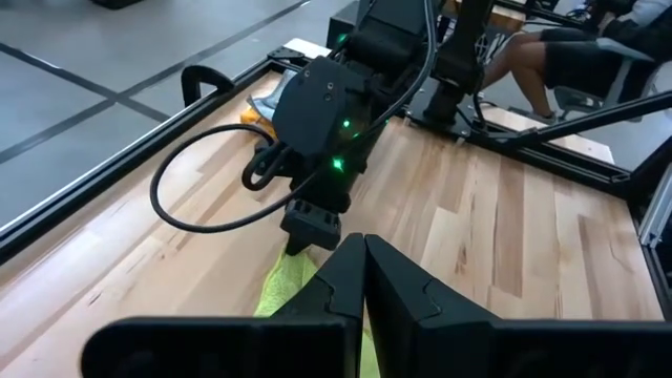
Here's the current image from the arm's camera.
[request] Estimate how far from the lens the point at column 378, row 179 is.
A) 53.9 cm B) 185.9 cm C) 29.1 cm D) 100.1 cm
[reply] A) 53.9 cm
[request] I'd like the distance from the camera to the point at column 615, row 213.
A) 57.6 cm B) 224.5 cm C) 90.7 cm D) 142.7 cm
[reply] A) 57.6 cm
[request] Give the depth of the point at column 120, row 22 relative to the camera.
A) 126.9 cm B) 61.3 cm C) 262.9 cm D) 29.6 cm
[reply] C) 262.9 cm
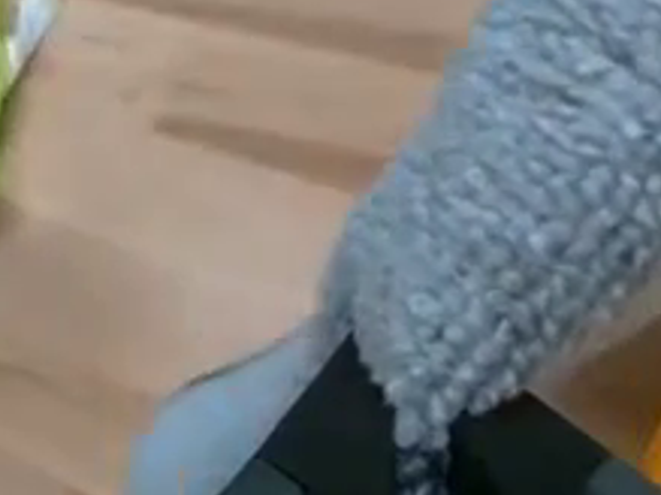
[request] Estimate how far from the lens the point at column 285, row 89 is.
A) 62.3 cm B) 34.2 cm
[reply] B) 34.2 cm
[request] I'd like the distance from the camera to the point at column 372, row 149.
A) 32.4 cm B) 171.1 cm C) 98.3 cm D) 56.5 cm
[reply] A) 32.4 cm
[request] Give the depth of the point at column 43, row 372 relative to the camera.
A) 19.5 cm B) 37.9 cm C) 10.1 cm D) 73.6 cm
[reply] B) 37.9 cm
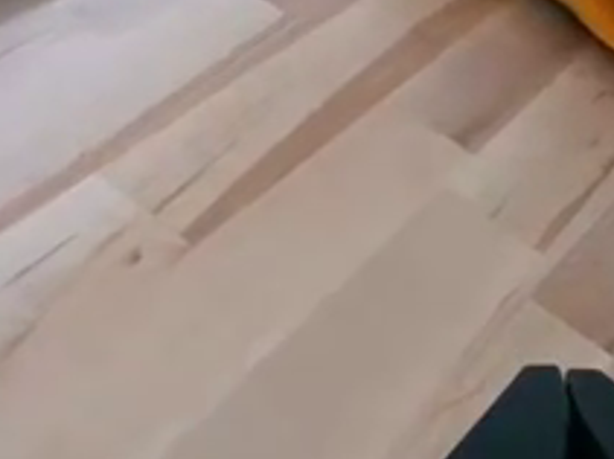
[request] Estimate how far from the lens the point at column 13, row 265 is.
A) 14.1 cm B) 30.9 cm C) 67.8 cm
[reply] B) 30.9 cm
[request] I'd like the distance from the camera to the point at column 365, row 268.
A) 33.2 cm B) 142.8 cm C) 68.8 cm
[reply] A) 33.2 cm
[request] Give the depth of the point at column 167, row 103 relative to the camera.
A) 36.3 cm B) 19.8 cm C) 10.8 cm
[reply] A) 36.3 cm
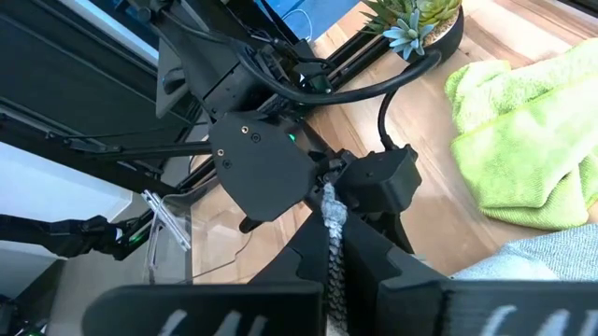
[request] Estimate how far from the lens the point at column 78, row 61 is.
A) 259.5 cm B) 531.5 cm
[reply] A) 259.5 cm
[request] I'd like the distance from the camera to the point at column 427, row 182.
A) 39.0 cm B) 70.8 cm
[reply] A) 39.0 cm
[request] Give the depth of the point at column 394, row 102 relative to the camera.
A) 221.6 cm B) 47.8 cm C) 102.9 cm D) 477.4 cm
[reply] B) 47.8 cm
